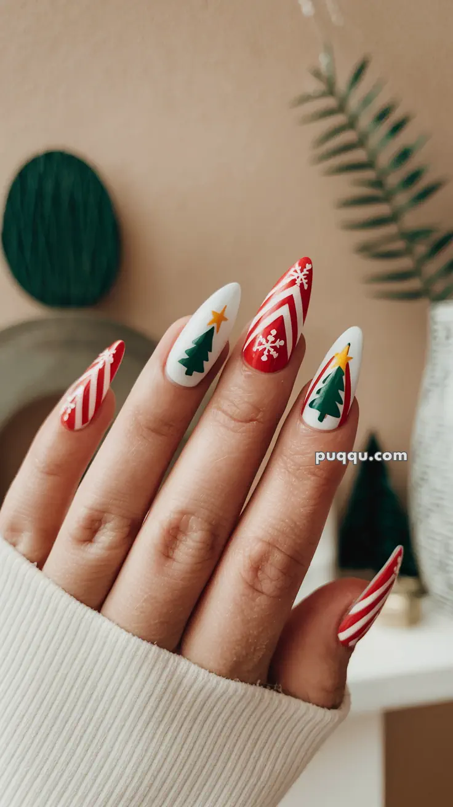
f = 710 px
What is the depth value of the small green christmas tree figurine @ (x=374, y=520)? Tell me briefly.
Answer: Around 0.635 m.
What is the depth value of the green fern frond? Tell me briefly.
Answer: Around 0.574 m.
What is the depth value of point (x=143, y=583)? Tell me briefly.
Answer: Around 0.323 m.
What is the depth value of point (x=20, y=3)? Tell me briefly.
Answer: Around 0.565 m.
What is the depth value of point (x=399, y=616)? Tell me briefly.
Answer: Around 0.541 m.
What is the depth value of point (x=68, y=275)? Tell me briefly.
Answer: Around 0.564 m.
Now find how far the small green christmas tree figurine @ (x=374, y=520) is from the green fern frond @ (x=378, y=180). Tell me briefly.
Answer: Approximately 0.293 m.
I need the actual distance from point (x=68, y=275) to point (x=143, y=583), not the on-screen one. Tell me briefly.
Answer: Around 0.316 m, point to point.
